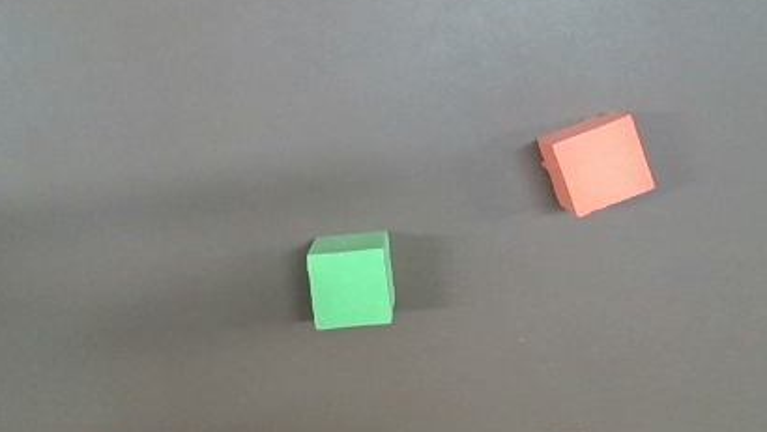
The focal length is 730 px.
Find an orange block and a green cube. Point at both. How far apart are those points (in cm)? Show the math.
Orange block: at (595, 161), depth ≈ 53.0 cm
Green cube: at (350, 273), depth ≈ 54.9 cm
Gap in the image plane ≈ 19.9 cm
Depth gap = 54.9 − 53.0 = 1.9 cm
Straight-line distance = √(gap in the image plane² + depth gap²) = √(19.9² + 1.9²) = 20.0 cm
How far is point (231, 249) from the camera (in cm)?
60.8
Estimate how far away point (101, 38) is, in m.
0.583
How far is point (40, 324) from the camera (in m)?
0.621
